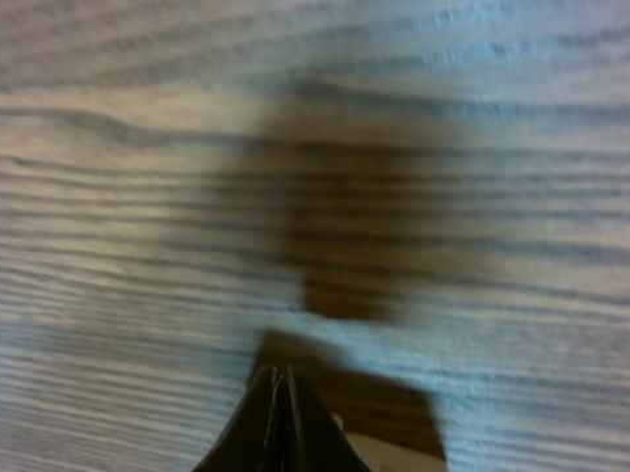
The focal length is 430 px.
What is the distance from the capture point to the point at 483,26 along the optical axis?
95 mm

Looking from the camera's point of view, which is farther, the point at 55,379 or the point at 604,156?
the point at 55,379

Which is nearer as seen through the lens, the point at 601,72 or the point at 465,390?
the point at 601,72

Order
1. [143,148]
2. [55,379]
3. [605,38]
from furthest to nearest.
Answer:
1. [55,379]
2. [143,148]
3. [605,38]

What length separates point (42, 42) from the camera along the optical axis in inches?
4.35

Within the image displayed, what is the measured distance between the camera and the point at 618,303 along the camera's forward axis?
10.3cm

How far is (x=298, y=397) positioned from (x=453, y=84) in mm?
75

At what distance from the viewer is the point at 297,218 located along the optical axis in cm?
11.0

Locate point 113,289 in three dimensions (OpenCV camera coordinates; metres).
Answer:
(-0.061, 0.016, 0.124)

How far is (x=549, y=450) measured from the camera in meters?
0.114

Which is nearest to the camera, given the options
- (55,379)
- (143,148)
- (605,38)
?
(605,38)

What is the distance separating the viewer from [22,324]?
0.132 meters

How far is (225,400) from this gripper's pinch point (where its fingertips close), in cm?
4.0

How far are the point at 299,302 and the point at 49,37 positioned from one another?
100mm

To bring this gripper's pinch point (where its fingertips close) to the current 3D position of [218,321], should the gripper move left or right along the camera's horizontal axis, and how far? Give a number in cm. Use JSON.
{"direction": "left", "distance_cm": 2.0}

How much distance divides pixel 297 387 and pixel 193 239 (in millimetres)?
54

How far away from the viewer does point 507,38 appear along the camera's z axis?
95mm

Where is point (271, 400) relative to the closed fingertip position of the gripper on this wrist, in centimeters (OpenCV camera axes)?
(0.0, -0.5, -1.9)

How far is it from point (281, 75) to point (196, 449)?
11.5cm

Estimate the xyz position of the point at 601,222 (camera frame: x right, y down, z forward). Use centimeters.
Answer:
(6.4, -0.3, 10.0)

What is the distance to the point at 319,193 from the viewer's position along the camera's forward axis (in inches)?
4.25

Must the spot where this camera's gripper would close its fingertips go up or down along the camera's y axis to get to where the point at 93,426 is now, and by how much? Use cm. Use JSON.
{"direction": "down", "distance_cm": 3.0}

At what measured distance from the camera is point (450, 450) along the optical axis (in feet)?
0.388

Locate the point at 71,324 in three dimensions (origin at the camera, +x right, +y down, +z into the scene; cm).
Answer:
(-7.8, 2.8, 12.9)

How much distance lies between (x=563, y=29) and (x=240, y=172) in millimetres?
78

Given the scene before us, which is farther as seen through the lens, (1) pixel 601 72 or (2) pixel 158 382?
(2) pixel 158 382

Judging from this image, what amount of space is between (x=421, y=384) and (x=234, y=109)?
0.285 ft
